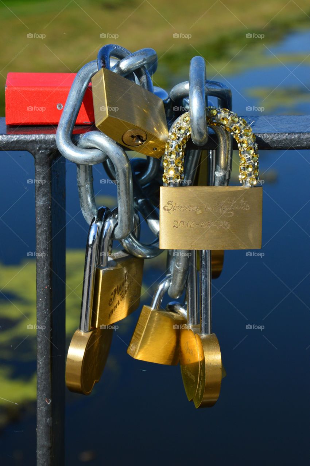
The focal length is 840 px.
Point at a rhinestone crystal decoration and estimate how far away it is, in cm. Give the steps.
Position in the image: (212, 121)
Endpoints: (166, 147), (256, 144)
Span in the image = √((256 - 166)² + (147 - 144)²) = 90 px
Physical span ≈ 4.2 cm
Distance = focal length × physical span / span in the image = 840 × 4.2 / 90 = 39.2 cm
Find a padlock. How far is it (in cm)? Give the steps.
Position in the image: (88, 336)
Endpoints: (82, 393), (99, 209)
Span in the image = √((99 - 82)² + (393 - 209)²) = 185 px
Physical span ≈ 9.6 cm
Distance = focal length × physical span / span in the image = 840 × 9.6 / 185 = 43.6 cm
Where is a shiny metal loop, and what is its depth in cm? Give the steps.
Position in the image: (90, 268)
Endpoints: (82, 331), (99, 209)
Span in the image = √((99 - 82)² + (331 - 209)²) = 123 px
Physical span ≈ 6.3 cm
Distance = focal length × physical span / span in the image = 840 × 6.3 / 123 = 43.0 cm
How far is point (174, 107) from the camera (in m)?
0.434
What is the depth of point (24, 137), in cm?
40.8
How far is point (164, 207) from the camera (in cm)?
39.3
